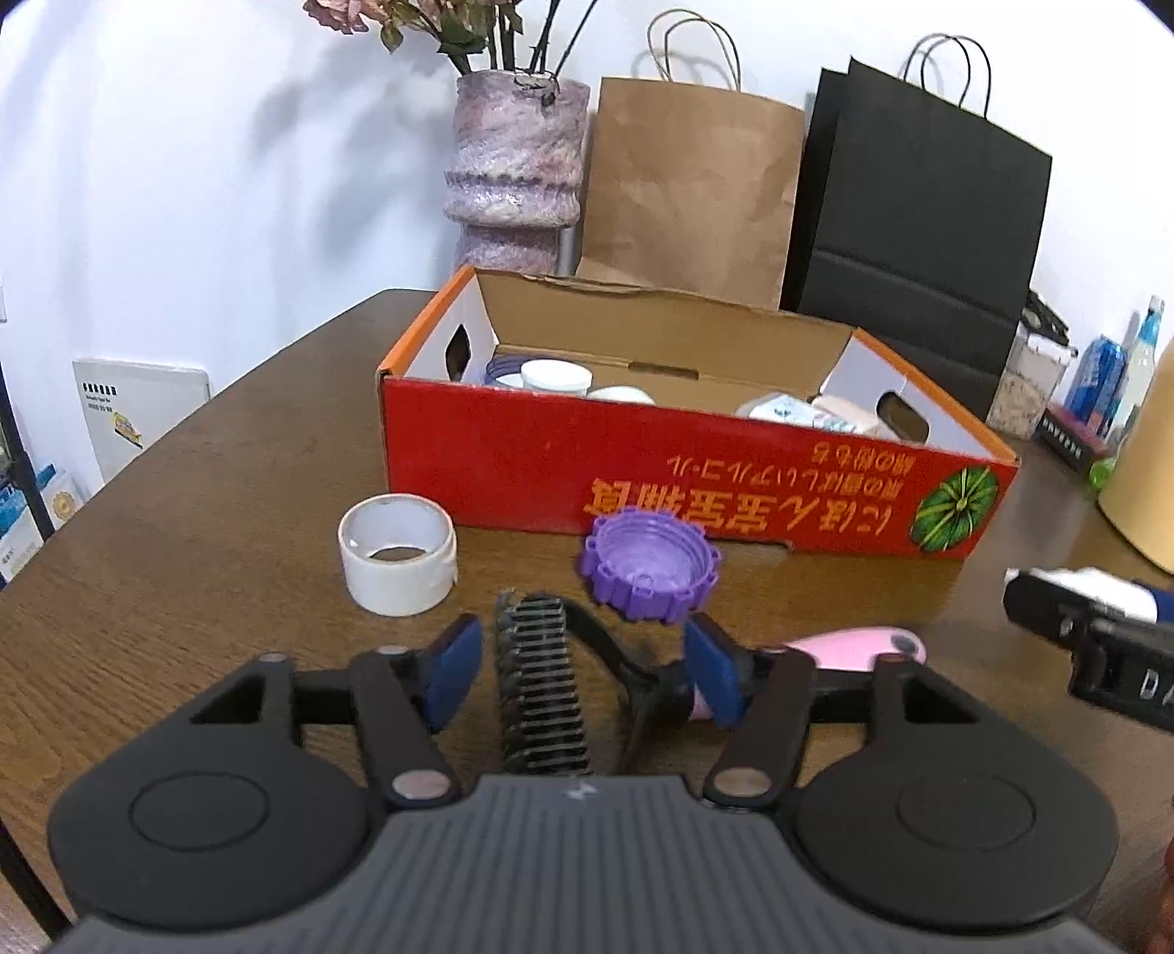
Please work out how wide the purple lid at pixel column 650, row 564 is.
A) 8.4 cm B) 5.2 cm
B)
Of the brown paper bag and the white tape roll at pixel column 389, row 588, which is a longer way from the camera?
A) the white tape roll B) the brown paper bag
B)
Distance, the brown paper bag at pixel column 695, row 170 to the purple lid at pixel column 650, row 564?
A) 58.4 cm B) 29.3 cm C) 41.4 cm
C)
